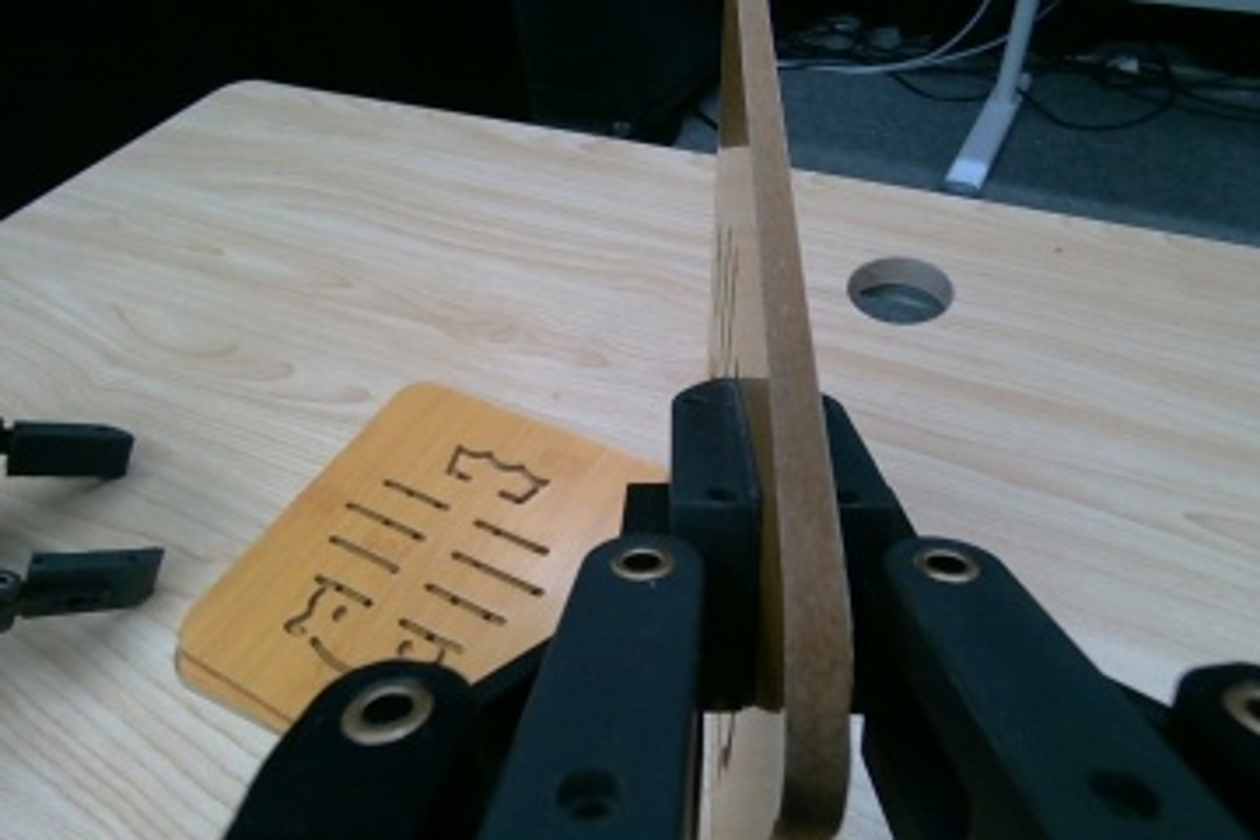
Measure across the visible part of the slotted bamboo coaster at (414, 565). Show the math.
True size ≈ 14.2 cm
Edges: (272, 723), (552, 429)
Size in the image = √((552 - 272)² + (723 - 429)²) = 406 px
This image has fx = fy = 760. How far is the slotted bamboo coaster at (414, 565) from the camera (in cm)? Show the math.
Distance from the camera = focal length · true size / size in the image = 760 · 14.2 / 406 = 26.6 cm
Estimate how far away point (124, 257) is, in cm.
44.8
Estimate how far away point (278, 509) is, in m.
0.315
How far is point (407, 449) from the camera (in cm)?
31.8
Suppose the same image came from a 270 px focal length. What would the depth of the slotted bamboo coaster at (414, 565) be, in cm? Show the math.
Distance from the camera = focal length · true size / size in the image = 270 · 14.2 / 406 = 9.4 cm
